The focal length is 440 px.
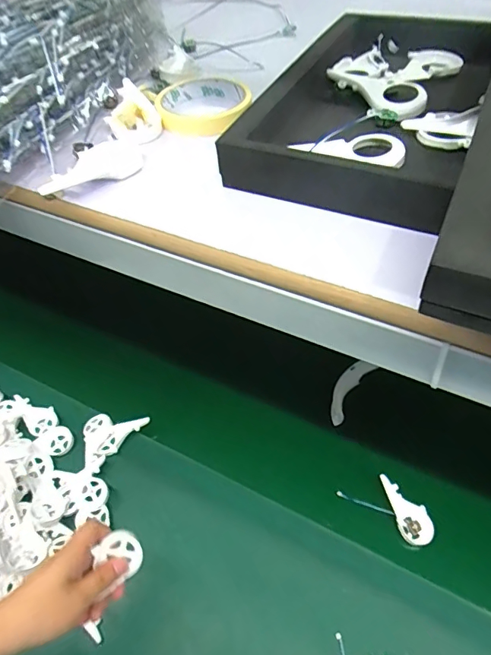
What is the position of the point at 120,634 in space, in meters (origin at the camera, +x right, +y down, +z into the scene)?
(-0.156, 0.382, 0.553)

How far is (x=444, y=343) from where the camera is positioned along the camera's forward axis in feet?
0.828

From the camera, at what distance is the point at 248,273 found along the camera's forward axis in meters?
0.293

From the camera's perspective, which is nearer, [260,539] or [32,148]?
[32,148]

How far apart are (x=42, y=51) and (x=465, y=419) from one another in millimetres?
806

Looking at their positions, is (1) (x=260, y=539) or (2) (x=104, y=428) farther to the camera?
(2) (x=104, y=428)

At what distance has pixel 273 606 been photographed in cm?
55.6

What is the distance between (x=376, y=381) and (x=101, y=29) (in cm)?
67.5

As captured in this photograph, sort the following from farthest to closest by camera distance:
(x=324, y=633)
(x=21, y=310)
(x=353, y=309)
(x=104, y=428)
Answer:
(x=21, y=310), (x=104, y=428), (x=324, y=633), (x=353, y=309)

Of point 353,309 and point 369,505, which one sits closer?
point 353,309

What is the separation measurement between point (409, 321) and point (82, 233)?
261mm

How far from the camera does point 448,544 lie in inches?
23.25

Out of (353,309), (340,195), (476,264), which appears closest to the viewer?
(476,264)

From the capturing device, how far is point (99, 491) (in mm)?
635

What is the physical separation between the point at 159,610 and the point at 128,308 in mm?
541

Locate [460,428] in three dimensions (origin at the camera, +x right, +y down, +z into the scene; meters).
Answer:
(0.385, 0.180, 0.795)

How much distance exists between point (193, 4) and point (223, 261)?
0.504 metres

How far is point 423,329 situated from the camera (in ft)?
0.833

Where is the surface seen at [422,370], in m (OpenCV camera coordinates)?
(0.109, 0.027, 0.275)

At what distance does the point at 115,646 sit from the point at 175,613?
7.9 centimetres

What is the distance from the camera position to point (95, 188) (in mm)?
355

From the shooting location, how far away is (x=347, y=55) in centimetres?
43.3

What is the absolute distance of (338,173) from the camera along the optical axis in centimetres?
29.5
